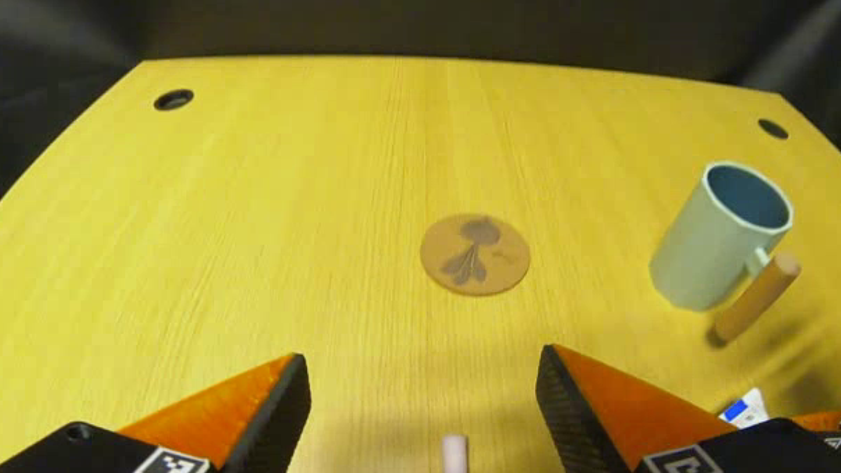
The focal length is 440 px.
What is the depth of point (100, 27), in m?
0.464
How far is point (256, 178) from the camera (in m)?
0.358
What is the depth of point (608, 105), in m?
0.516
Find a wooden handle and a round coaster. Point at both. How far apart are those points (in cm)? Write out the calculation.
Wooden handle: at (742, 310), depth ≈ 21.0 cm
Round coaster: at (471, 252), depth ≈ 30.0 cm
Offset in the image plane ≈ 16.6 cm
Depth offset = 30.0 − 21.0 = 9.0 cm
Straight-line distance = √(offset in the image plane² + depth offset²) = √(16.6² + 9.0²) = 18.9 cm
